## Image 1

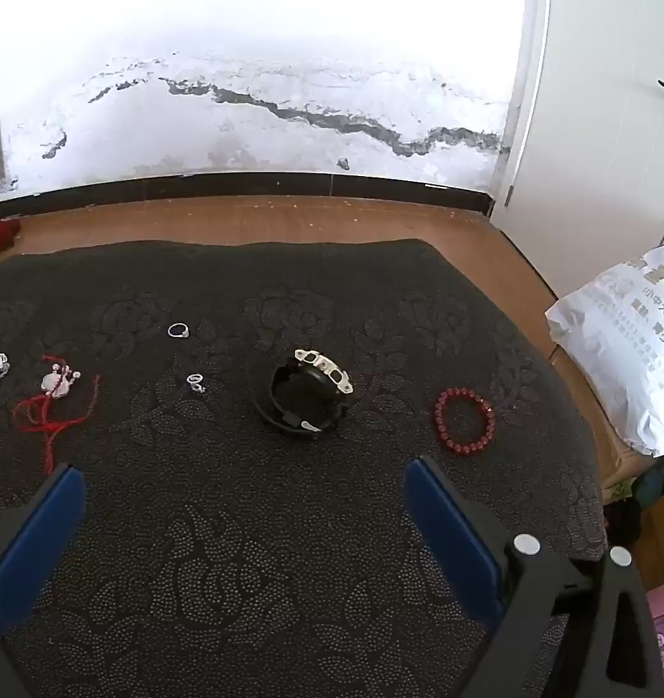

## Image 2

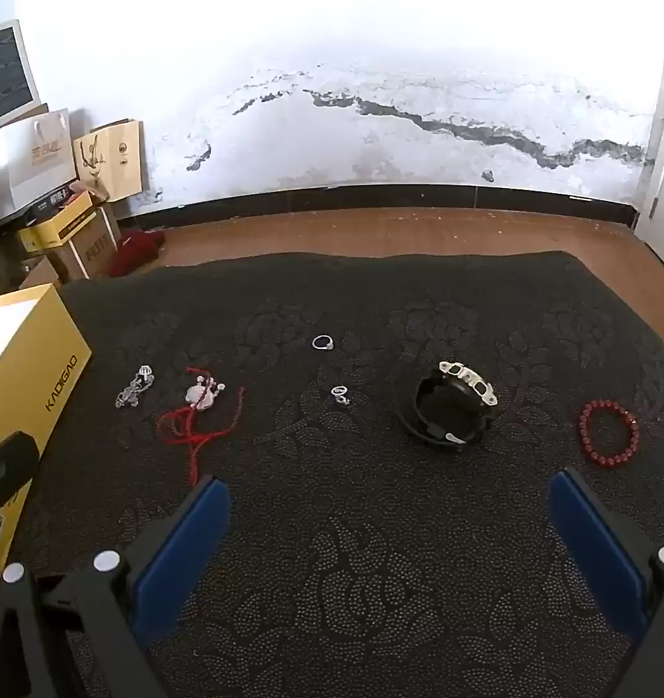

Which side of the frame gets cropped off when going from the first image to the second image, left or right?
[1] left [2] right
2
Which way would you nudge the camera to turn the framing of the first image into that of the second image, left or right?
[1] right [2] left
2
